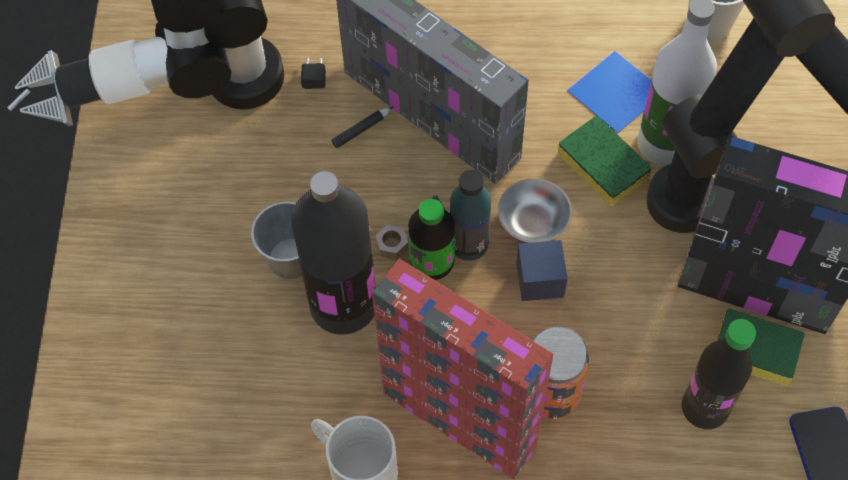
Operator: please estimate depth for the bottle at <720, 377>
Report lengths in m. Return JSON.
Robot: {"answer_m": 1.52}
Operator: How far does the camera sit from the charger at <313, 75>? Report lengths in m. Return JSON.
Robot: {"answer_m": 1.87}
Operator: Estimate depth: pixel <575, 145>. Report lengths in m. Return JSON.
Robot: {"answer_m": 1.81}
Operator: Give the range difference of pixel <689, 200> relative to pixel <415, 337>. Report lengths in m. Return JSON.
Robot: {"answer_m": 0.30}
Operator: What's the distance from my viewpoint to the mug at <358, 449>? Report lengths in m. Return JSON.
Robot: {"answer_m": 1.64}
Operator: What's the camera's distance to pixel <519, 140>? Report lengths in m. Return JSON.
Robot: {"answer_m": 1.78}
